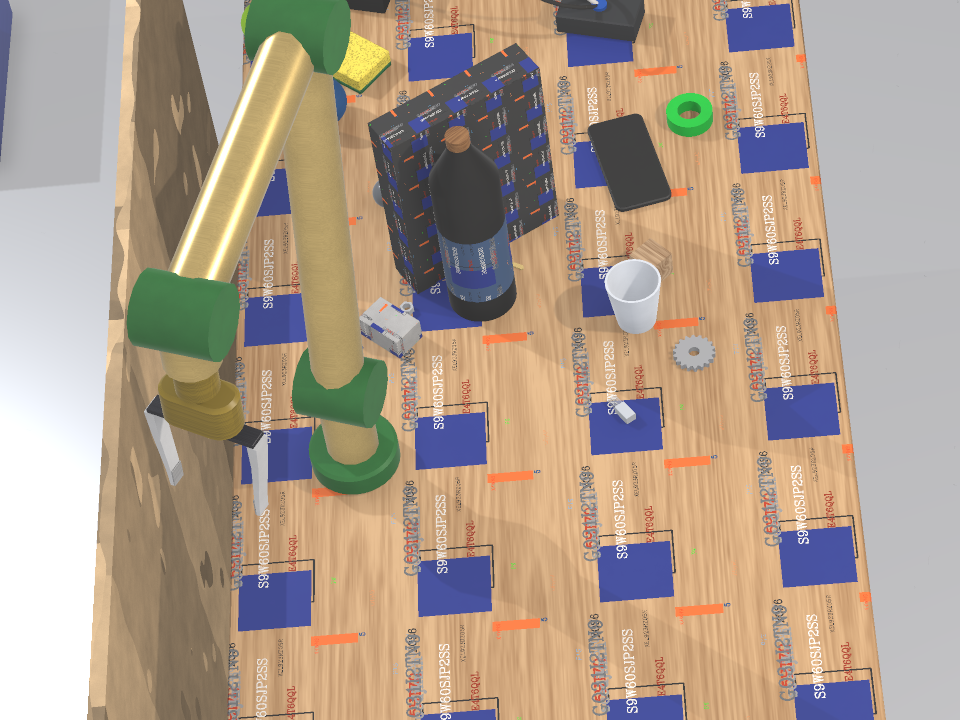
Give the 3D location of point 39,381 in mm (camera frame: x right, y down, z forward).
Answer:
(-676, 33, 5074)

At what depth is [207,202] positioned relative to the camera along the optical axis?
11.473 ft

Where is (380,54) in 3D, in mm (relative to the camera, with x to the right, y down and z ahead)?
(-136, -417, 4519)

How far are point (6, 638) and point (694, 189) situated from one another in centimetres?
123.4

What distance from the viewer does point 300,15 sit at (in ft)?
11.789

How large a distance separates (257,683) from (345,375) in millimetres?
382

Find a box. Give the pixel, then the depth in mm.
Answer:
(493, 128), 4148 mm

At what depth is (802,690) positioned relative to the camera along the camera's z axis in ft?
12.661

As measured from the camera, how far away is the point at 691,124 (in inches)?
172.95

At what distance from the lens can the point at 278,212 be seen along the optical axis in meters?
4.399

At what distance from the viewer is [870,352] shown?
4.942 meters

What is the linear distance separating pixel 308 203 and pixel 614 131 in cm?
75.7

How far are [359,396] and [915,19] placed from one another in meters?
1.729

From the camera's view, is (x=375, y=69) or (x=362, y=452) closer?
(x=362, y=452)

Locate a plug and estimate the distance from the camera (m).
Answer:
[622, 409], 4.124 m

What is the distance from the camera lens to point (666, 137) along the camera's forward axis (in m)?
4.409

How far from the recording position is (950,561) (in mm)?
4699

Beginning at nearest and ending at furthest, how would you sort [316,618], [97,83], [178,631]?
[316,618]
[178,631]
[97,83]

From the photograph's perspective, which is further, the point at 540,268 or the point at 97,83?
the point at 97,83
